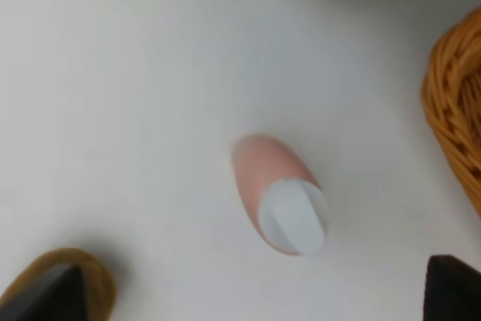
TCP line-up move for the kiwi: 7.6 cm left, 8.9 cm down
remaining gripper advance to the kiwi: 11.7 cm
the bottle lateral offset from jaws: 1.4 cm right
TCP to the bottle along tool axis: 8.2 cm
